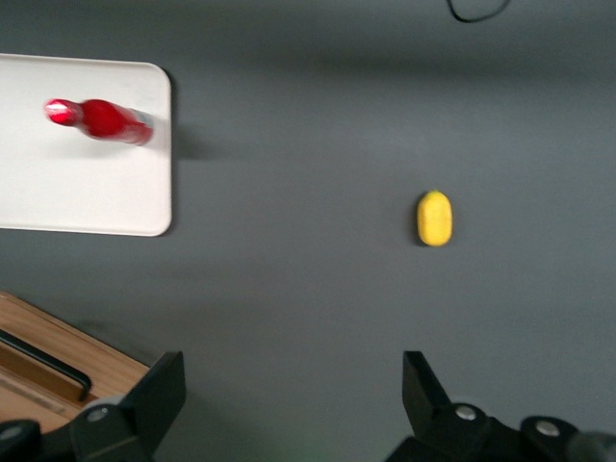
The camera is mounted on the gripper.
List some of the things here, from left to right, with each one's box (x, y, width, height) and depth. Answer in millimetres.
- white tray: [0, 54, 171, 182], 587 mm
- wooden box: [0, 293, 148, 139], 467 mm
- red bottle: [44, 99, 109, 46], 451 mm
- yellow oval object: [417, 191, 35, 55], 561 mm

